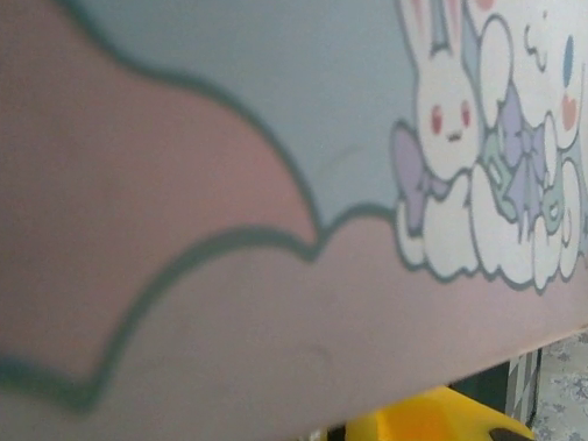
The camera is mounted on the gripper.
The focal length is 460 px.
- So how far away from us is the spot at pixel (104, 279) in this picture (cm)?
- 4.0 centimeters.
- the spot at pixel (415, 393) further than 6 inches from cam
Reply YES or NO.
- NO.
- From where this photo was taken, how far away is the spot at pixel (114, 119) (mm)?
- 39 millimeters.
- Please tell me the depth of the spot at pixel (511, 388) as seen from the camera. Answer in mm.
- 336 millimeters.
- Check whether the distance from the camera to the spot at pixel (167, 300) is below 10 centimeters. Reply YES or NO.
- YES.
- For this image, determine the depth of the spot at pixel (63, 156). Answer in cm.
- 3.7 centimeters.
